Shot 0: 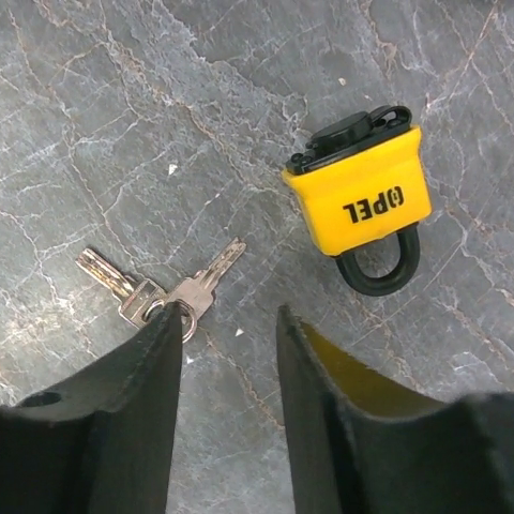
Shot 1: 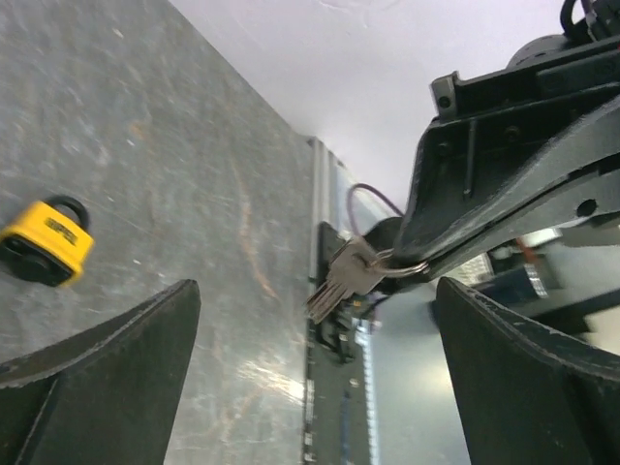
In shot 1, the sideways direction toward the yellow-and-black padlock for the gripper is left.
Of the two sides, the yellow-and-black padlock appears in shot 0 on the right.
